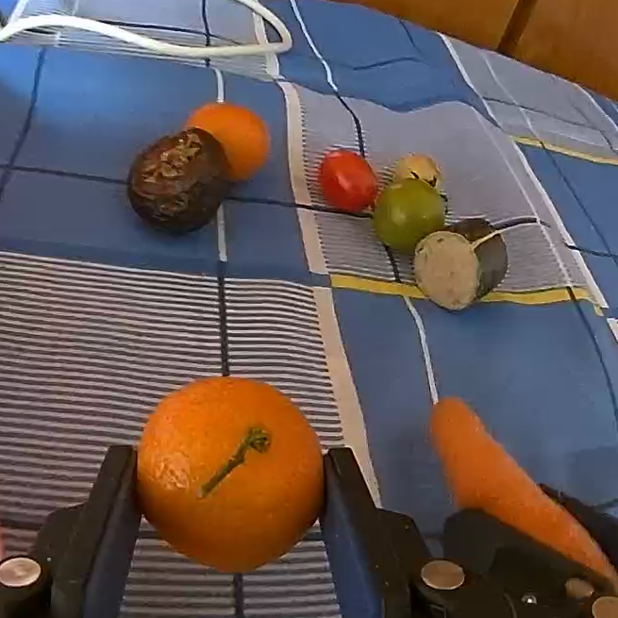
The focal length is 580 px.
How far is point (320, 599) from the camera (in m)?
0.146
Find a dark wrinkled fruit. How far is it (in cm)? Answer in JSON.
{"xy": [182, 177], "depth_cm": 21.8}
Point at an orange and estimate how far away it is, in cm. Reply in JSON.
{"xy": [229, 459], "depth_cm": 10.1}
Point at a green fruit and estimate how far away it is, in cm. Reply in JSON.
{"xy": [408, 211], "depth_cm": 23.8}
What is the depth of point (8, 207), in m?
0.222
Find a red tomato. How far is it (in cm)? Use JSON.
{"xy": [350, 186], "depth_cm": 25.3}
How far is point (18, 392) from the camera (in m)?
0.171
